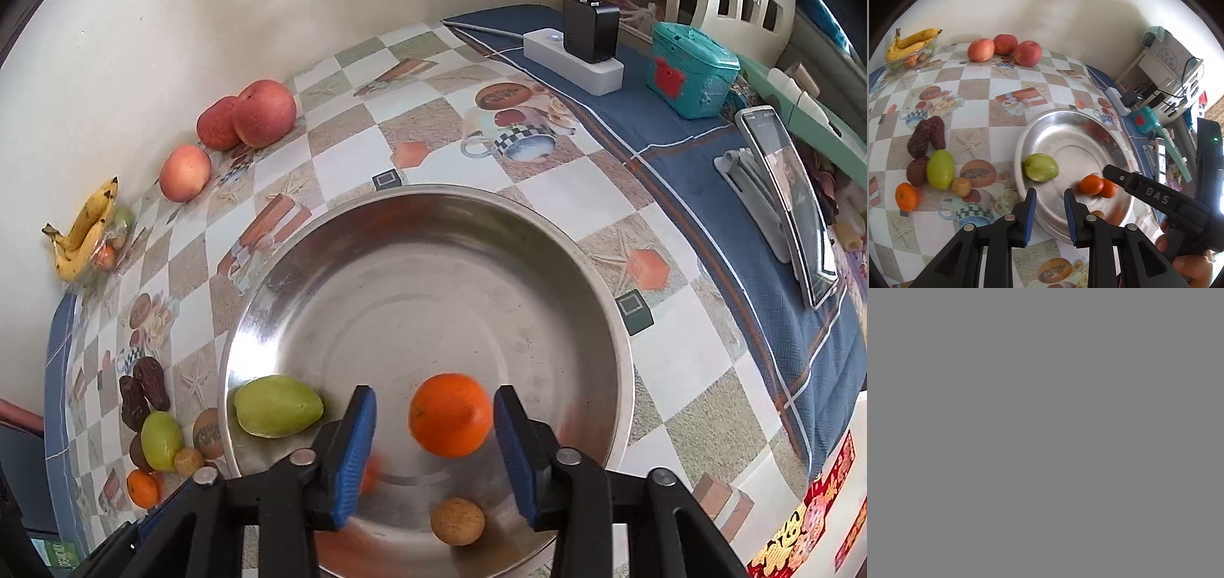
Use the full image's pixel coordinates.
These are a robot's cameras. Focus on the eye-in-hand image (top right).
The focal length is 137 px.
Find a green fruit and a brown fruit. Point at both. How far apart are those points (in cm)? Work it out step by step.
Green fruit: at (1041, 167), depth ≈ 16.4 cm
Brown fruit: at (961, 187), depth ≈ 12.8 cm
Gap in the image plane ≈ 9.2 cm
Depth gap = 16.4 - 12.8 = 3.6 cm
Straight-line distance = √(gap in the image plane² + depth gap²) = √(9.2² + 3.6²) = 9.9 cm
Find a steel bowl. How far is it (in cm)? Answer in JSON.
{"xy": [1069, 124], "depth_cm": 24.7}
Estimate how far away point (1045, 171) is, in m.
0.167
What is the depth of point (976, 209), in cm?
14.0
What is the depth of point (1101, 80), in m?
0.462
